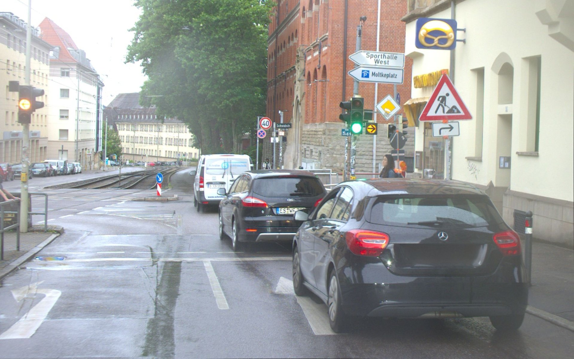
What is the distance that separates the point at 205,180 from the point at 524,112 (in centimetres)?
1669

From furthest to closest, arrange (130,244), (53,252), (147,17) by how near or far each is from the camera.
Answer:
(147,17) > (130,244) > (53,252)

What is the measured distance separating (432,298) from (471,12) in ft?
50.3

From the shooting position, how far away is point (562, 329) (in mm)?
9523

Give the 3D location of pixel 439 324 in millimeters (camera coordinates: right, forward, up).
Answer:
(1325, 8783, -1265)

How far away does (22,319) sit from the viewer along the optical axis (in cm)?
1040

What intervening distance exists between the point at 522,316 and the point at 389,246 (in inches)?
50.4

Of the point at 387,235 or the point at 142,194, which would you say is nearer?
the point at 387,235

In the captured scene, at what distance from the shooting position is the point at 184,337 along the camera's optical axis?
9.28 m

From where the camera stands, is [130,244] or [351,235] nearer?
[351,235]

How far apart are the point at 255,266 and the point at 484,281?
7.34 meters

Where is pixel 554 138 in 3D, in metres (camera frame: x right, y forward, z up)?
(4.60, 17.48, 0.63)

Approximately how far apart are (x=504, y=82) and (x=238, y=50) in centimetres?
5459

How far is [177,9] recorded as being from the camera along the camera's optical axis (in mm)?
74696

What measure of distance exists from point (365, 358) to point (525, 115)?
11.5 m

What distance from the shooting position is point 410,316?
8597 millimetres

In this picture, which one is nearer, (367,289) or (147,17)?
(367,289)

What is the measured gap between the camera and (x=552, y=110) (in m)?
17.6

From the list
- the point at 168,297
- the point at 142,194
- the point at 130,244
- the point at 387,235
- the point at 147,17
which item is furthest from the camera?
the point at 147,17

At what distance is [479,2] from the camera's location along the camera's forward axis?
22327 millimetres

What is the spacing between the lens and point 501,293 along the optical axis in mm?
8728

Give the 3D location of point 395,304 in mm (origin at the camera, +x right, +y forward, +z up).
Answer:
(924, 8595, -1068)

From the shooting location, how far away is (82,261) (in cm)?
1661
